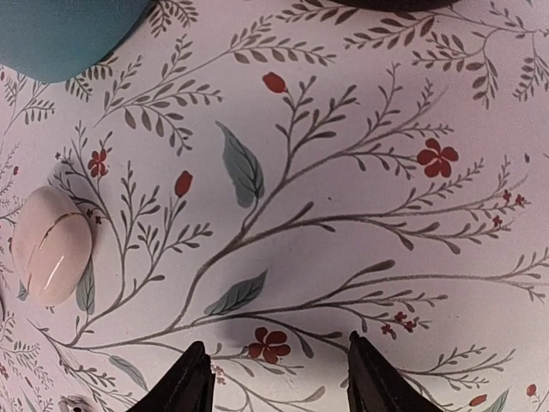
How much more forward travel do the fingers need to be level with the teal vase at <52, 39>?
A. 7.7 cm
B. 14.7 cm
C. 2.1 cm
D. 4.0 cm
D
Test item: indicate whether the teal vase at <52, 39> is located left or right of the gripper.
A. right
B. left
B
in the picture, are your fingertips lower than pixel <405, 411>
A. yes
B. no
B
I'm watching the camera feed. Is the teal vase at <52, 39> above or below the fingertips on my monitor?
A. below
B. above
B
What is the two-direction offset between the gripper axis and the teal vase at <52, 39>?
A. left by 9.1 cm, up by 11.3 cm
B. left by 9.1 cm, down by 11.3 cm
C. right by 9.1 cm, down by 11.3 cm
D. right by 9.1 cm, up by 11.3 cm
A
